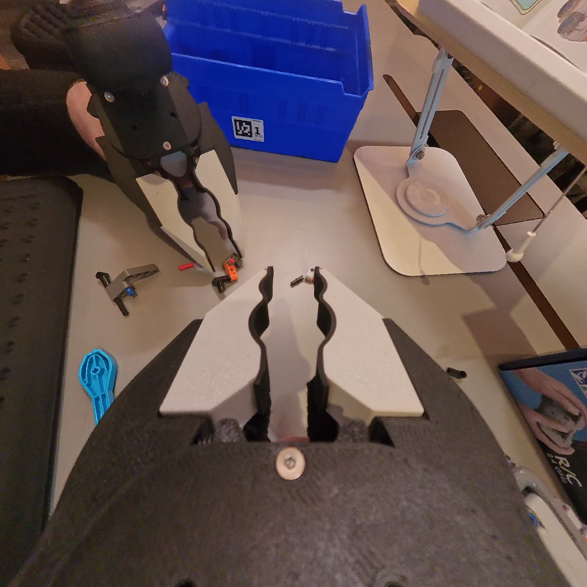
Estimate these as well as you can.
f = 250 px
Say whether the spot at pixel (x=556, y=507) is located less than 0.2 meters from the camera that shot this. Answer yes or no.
yes
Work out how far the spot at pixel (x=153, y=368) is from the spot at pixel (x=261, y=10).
0.523 meters
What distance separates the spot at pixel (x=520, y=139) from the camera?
1.684 meters
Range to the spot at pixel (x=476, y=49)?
0.196 meters
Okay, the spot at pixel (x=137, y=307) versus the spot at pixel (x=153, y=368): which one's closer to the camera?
the spot at pixel (x=153, y=368)
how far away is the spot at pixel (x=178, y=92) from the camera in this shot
0.189 meters
